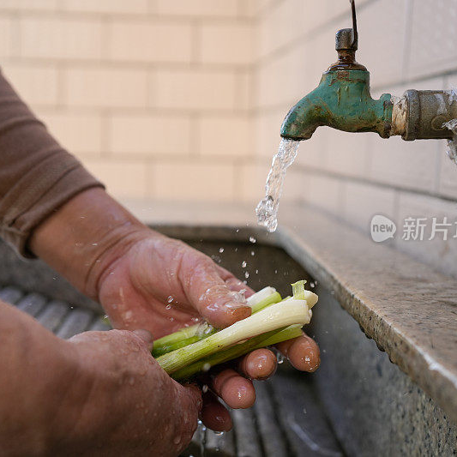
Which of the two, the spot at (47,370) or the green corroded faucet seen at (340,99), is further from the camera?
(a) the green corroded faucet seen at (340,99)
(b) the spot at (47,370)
(a) the green corroded faucet seen at (340,99)
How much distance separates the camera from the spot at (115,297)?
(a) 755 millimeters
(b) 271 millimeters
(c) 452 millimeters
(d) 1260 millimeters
(a) 755 millimeters
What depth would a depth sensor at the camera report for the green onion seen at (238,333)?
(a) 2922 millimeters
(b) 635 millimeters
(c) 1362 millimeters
(b) 635 millimeters
